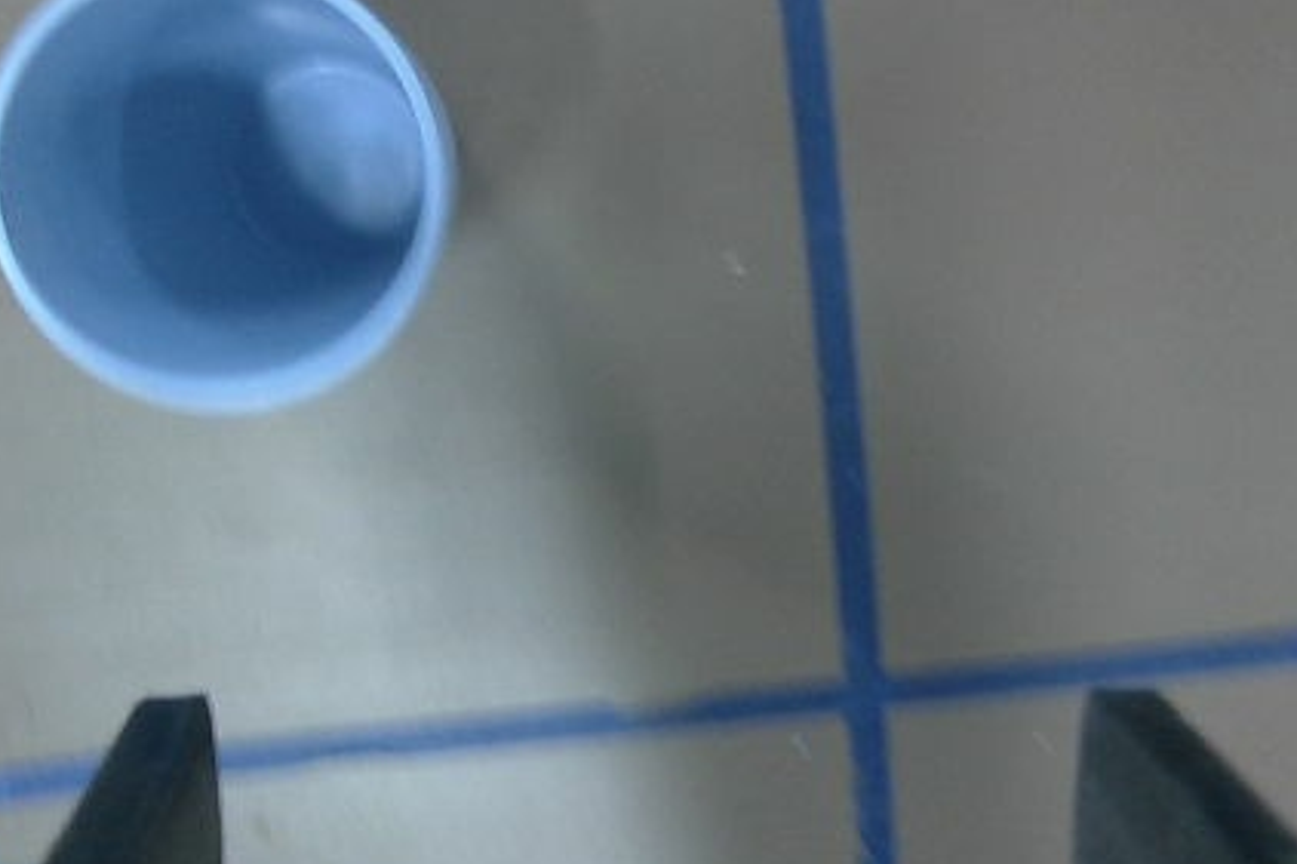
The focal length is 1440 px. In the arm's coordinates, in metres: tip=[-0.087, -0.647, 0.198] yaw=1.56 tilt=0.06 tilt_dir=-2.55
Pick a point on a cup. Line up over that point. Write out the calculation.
Cup: at (213, 149)
Spot straight below the gripper: (633, 412)
Gap right in the image ≈ -0.100 m
Gap up in the image ≈ 0.066 m
Image right, in the arm's axes = (cos(yaw), sin(yaw)) = (cos(1.56), sin(1.56)) = (0.011, 1.000)
Image up, in the arm's axes = (-sin(yaw), cos(yaw)) = (-1.000, 0.011)
Move = gap right × image right + gap up × image up = -0.100 × (0.011, 1.000) + 0.066 × (-1.000, 0.011) = (-0.067, -0.099) m
New position = tip + move = (-0.087, -0.647) + (-0.067, -0.099) = (-0.154, -0.746) m
Length of the move = √((-0.067)² + (-0.099)²) = 0.120 m
Lined up before moving (within 0.02 m)? 0.120 ≥ 0.02, so no
